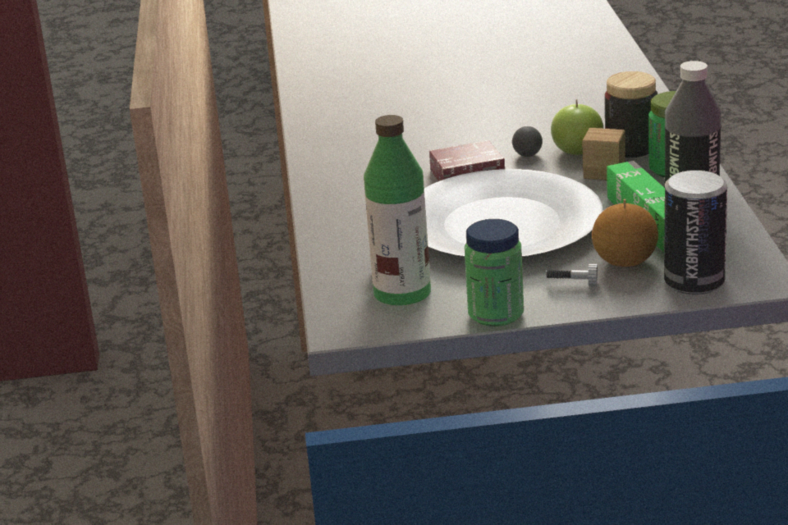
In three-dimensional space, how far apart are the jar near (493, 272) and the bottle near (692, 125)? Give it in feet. Roughly 1.1ft
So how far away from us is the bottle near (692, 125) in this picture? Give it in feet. Roughly 6.2ft
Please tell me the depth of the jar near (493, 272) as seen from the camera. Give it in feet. Roughly 5.6ft
